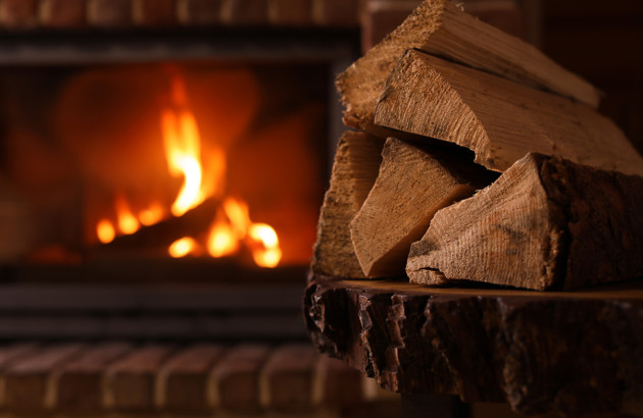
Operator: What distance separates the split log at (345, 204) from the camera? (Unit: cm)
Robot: 72.3 centimetres.
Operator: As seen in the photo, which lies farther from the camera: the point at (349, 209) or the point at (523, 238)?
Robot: The point at (349, 209).
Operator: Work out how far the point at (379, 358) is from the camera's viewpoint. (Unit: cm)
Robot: 62.4 centimetres.
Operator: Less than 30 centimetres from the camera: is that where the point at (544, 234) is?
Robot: No.
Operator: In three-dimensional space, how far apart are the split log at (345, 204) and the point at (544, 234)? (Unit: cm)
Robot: 17.3 centimetres.
